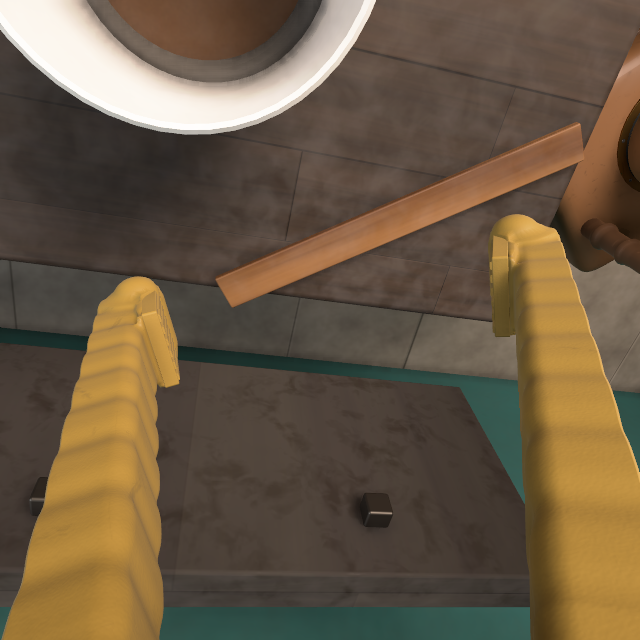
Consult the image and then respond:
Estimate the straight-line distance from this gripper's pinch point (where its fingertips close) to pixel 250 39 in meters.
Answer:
0.457

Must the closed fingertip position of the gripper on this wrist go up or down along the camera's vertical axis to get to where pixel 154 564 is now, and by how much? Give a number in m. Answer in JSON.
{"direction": "down", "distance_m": 0.064}

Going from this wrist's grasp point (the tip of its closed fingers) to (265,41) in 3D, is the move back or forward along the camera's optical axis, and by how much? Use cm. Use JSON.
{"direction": "forward", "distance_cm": 34.2}

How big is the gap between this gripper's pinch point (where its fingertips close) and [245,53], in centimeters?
49.0

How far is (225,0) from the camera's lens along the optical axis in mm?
551

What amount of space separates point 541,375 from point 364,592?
61.4 centimetres

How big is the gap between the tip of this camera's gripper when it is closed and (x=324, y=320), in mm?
1590

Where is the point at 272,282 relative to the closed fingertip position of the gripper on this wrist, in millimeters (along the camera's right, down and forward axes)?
(-73, -42, 535)

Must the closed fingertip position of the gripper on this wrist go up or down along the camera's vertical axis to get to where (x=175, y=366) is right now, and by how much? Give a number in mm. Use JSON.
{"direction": "down", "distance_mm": 32}

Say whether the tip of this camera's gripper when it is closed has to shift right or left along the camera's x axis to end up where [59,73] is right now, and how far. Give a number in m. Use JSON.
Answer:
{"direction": "left", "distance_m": 0.194}

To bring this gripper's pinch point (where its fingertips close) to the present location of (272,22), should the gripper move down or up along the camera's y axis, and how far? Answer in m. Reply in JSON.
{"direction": "up", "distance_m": 0.311}

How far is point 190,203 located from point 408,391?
1.699 feet

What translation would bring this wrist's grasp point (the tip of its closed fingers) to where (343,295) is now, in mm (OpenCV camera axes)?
(34, -24, 576)

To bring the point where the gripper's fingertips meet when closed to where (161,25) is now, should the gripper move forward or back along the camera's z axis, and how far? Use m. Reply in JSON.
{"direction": "forward", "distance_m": 0.323}

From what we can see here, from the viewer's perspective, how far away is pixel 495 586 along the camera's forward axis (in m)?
0.668

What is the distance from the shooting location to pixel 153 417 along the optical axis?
0.559 ft

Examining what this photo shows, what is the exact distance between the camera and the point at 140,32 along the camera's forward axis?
55.7cm

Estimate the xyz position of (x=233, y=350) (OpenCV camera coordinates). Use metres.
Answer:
(-0.307, 0.108, 1.842)

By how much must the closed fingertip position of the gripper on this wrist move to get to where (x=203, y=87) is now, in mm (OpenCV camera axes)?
(-134, -248, 351)

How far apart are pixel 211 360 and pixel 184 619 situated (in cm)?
87.8
